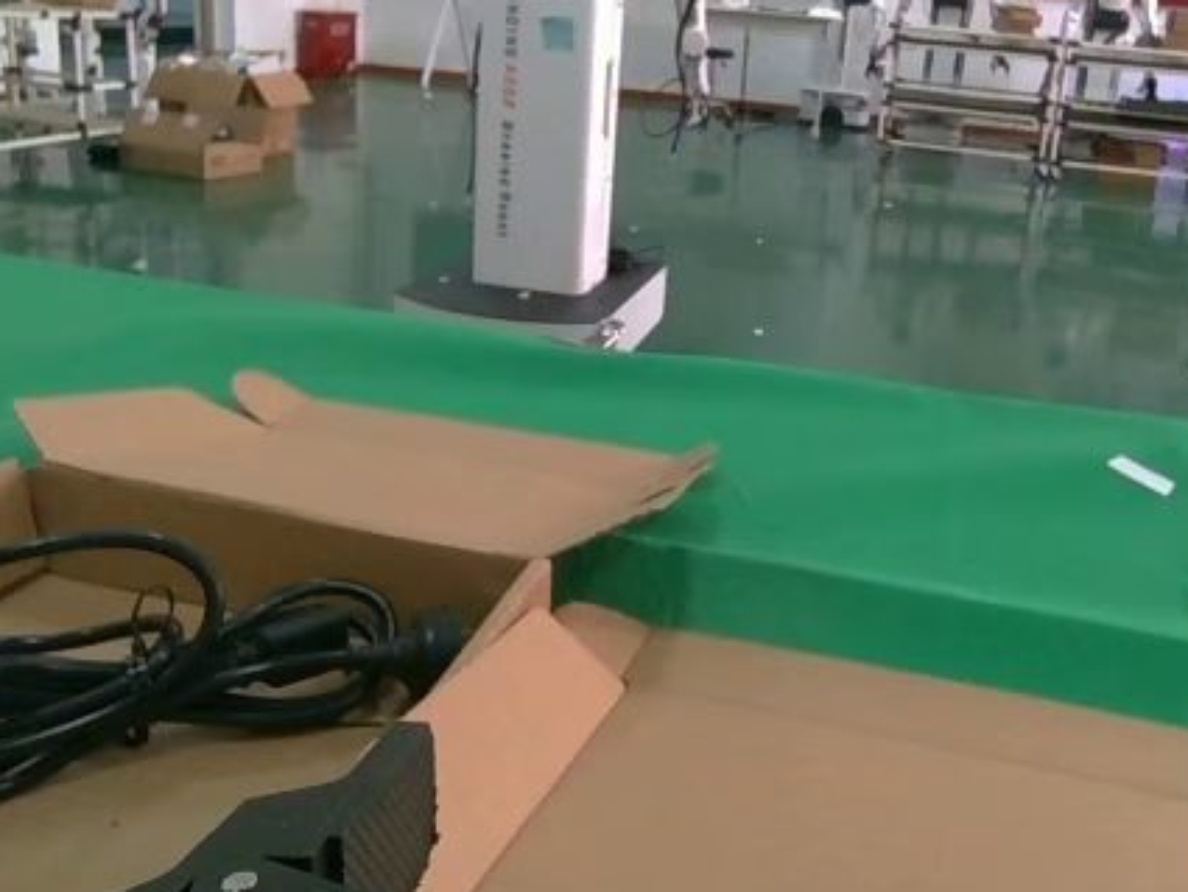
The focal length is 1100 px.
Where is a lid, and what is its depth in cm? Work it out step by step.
Location: (434, 479)
Edges: (18, 403), (657, 511)
Apparent size = sqrt((657 - 18)**2 + (511 - 403)**2) = 648 px
True size ~ 32.3 cm
Distance from the camera = focal length * true size / apparent size = 1100 * 32.3 / 648 = 54.8 cm
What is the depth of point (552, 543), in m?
0.46
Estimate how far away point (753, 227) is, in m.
4.47
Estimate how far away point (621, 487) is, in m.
0.58
